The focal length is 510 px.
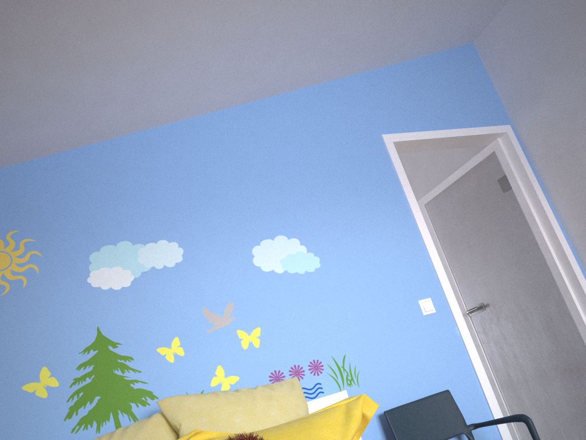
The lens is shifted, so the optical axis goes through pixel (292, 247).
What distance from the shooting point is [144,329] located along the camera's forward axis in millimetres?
2136

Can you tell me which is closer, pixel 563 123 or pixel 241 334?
pixel 241 334

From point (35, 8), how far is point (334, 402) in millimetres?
1828

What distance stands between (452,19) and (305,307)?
6.75 ft

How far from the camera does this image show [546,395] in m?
3.35

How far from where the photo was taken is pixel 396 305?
2.58 meters

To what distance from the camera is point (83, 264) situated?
2156 millimetres

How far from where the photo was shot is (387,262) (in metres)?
2.67

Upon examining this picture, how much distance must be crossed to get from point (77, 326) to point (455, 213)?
2.83 meters

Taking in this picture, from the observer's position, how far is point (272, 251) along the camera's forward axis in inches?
97.3

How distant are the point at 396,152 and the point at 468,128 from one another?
24.8 inches

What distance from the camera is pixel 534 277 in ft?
10.9

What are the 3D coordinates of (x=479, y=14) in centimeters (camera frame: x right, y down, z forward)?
(119, -150, 325)

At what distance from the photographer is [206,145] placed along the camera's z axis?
258 cm

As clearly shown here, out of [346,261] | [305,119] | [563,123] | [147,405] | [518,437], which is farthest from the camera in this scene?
[518,437]

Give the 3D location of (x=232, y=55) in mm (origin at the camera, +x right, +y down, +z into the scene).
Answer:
(-276, -879, 2315)

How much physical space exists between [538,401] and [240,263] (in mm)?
2355

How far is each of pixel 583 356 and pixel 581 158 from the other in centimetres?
119

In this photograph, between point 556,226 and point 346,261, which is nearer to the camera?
point 346,261

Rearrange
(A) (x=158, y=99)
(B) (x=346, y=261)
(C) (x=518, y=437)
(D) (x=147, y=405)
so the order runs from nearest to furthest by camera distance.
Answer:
1. (D) (x=147, y=405)
2. (A) (x=158, y=99)
3. (B) (x=346, y=261)
4. (C) (x=518, y=437)

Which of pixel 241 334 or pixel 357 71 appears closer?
pixel 241 334

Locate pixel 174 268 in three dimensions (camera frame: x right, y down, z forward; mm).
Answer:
(-534, 95, 2278)

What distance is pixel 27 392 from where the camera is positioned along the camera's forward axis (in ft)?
6.26
